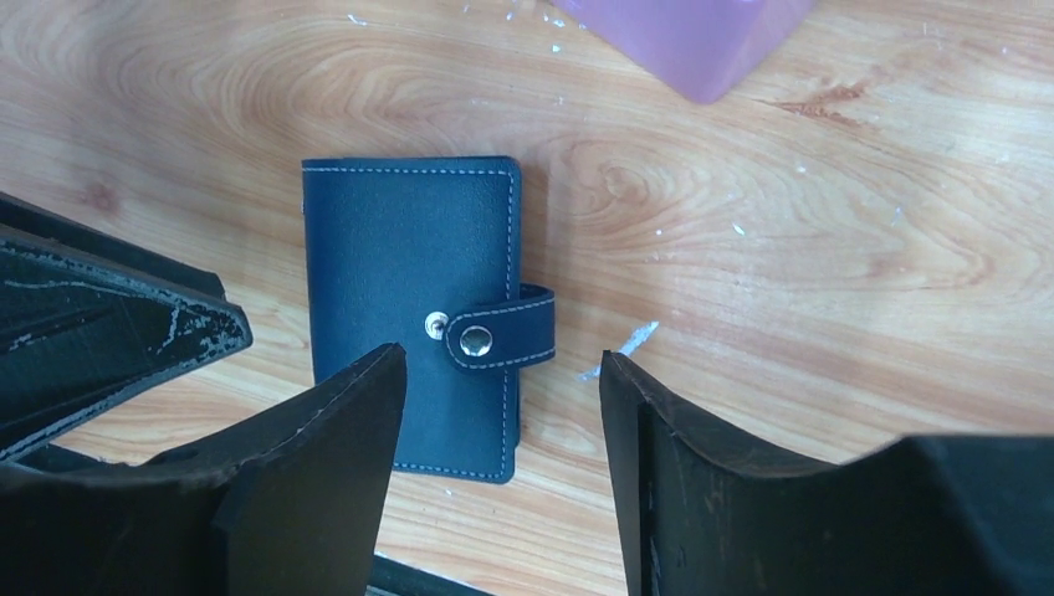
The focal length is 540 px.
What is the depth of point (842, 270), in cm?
16.6
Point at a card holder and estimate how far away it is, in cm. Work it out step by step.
Pixel: (412, 220)
Edge pixels: (426, 158), (433, 474)
Span in pixels = sqrt((433 - 426)**2 + (474 - 158)**2) = 316 px
Real span ~ 10.4 cm
Depth = focal length * real span / span in pixels = 540 * 10.4 / 316 = 17.8 cm
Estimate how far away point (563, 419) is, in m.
0.191
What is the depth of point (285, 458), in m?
0.077
